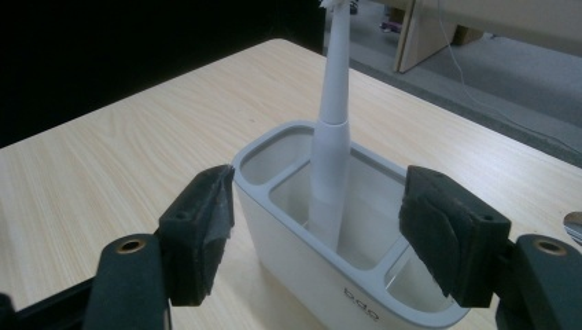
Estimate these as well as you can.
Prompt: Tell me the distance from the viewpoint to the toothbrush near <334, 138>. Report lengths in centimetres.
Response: 16.2 centimetres

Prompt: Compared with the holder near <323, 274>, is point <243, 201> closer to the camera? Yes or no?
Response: no

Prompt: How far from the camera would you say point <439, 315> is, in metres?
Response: 0.125 metres

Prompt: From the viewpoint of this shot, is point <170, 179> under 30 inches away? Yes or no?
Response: yes

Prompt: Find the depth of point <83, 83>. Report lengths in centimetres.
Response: 48.7 centimetres

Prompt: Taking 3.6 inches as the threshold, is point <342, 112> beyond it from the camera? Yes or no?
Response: yes

